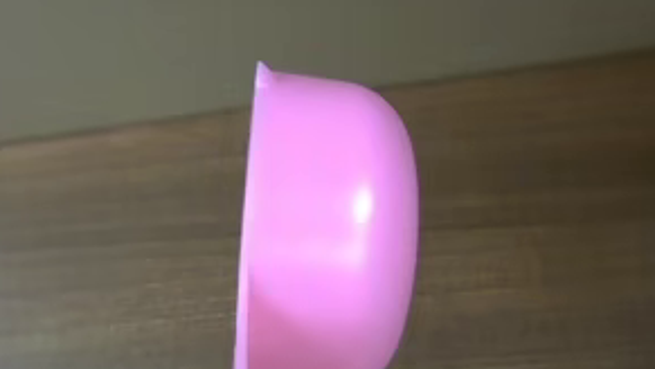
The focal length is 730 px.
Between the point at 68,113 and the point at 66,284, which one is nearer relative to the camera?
the point at 66,284

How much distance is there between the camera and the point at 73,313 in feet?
1.491

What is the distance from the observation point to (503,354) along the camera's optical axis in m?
0.436

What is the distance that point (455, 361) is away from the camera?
1.422ft

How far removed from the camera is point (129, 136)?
0.542 meters

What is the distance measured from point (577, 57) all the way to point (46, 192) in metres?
0.404

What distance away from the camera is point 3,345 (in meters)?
0.442

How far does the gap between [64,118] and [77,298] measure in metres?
0.149

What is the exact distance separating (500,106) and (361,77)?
10.2 centimetres

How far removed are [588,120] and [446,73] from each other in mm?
105

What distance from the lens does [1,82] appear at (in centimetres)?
49.8

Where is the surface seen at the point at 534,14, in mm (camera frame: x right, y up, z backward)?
(141, 115, -537)

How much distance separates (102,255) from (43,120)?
12.4 cm

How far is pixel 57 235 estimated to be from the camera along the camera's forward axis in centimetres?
49.2

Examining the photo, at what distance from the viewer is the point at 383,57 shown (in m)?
0.545

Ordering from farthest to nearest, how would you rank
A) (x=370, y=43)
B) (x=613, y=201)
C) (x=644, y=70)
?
(x=644, y=70) → (x=370, y=43) → (x=613, y=201)

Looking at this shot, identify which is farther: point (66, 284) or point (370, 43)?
point (370, 43)

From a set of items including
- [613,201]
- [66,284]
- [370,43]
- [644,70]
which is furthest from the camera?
[644,70]

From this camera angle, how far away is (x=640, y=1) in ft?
1.792

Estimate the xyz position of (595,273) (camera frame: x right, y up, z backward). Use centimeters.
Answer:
(16.4, -5.6, -46.8)

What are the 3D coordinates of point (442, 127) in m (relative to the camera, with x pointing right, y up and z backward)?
(0.080, 0.039, -0.541)

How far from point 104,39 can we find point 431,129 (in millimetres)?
235
